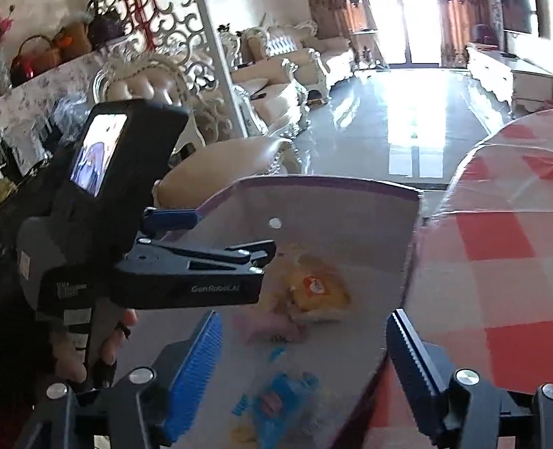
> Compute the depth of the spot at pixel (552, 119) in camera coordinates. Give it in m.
0.347 m
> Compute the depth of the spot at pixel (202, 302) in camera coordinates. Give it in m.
0.160 m
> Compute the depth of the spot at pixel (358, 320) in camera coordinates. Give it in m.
0.322 m
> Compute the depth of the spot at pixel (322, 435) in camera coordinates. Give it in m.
0.223 m
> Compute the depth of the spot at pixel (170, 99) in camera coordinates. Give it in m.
1.395 m
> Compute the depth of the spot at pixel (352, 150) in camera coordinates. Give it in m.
2.202 m
